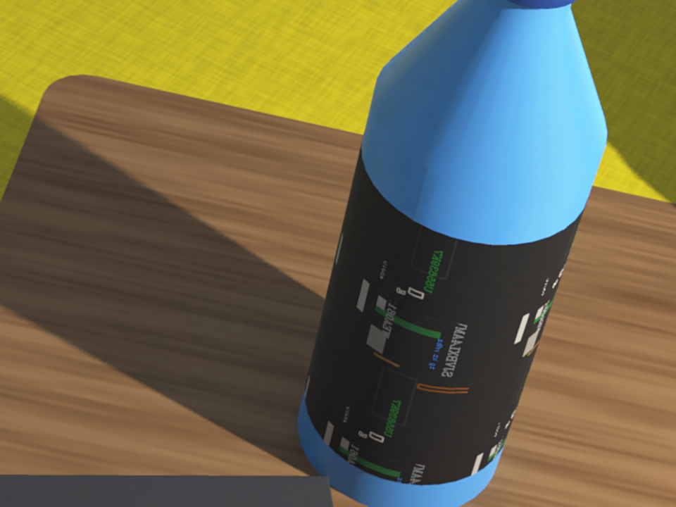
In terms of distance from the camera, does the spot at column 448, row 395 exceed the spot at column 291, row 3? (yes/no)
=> no
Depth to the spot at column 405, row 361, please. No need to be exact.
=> 0.61 m
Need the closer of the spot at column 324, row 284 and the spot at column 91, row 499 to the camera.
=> the spot at column 91, row 499
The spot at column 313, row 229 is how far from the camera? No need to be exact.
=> 0.75 m
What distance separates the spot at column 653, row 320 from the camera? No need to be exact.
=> 0.74 m
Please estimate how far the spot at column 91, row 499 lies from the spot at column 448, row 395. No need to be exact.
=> 0.11 m
